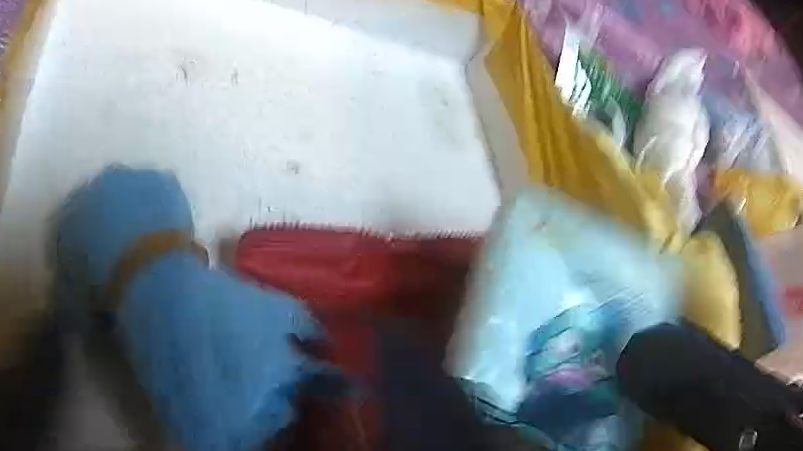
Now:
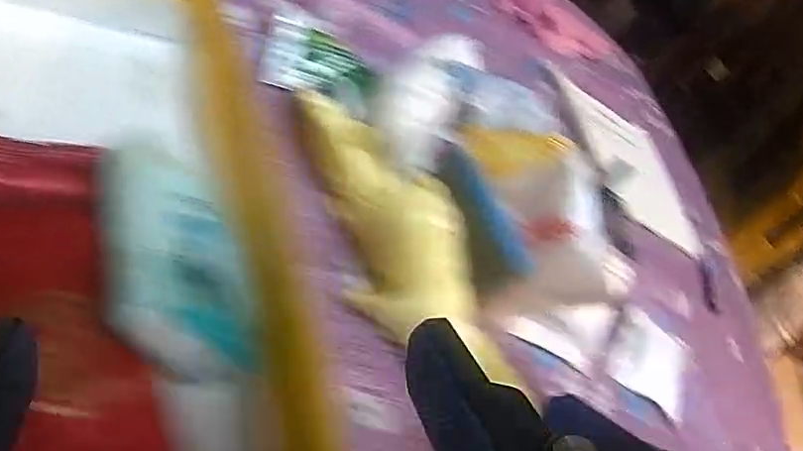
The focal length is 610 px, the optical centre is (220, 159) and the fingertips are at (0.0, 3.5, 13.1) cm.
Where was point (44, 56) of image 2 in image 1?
[336, 87]
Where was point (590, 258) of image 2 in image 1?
out of view
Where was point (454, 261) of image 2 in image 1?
[736, 342]
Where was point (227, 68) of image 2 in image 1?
[546, 106]
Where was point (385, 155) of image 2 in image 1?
[670, 210]
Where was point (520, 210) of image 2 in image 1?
[782, 276]
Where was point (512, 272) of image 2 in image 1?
[774, 346]
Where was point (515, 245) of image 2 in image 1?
[777, 316]
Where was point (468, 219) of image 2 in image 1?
[740, 288]
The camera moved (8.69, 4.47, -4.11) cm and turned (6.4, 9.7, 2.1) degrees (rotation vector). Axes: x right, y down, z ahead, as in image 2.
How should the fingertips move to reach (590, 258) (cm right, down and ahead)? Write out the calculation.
Match in image 1: out of view, so can't triangulate
Depth by eye ≈ 23.8 cm
Right of the camera ≈ 16.8 cm
Down from the camera ≈ 4.5 cm
Offset = (right, down, depth) − fingertips = (16.8, 4.5, 23.8) − (0.0, 3.5, 13.1) = (16.8, 1.0, 10.7) cm
Between the fingers? no
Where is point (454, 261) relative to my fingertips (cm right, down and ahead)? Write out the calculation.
Match in image 1: (736, 342)
Lens distortion: too large to triangulate
Depth by eye ≈ 24.8 cm
Right of the camera ≈ 10.1 cm
Down from the camera ≈ 4.4 cm
Offset = (right, down, depth) − fingertips = (10.1, 4.4, 24.8) − (0.0, 3.5, 13.1) = (10.1, 0.9, 11.7) cm
Between the fingers? no
